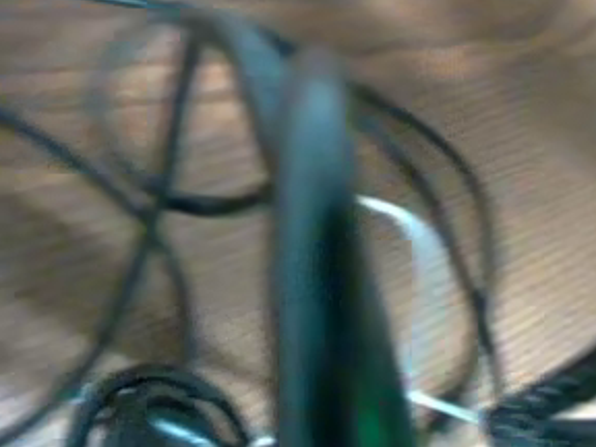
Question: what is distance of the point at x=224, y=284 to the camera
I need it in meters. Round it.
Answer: Somewhere near 0.25 m.

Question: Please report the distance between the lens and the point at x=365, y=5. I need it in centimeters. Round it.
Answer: Close to 30 cm.

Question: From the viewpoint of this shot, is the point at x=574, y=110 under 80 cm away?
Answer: Yep

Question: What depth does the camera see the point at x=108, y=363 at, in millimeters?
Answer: Approximately 230 mm.

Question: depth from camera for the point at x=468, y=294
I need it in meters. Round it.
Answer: Roughly 0.29 m.

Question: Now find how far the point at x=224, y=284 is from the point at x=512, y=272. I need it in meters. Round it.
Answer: Around 0.14 m, point to point.

